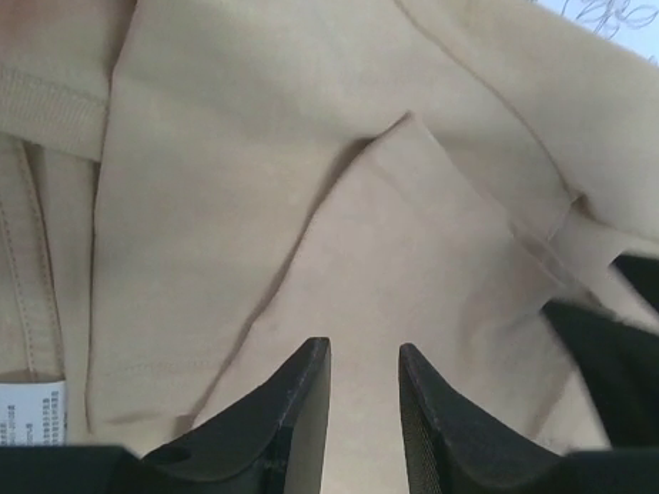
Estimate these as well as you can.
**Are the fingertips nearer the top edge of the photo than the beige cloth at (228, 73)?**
no

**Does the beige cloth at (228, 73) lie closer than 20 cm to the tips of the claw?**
yes

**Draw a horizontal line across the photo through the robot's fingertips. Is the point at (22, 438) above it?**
no

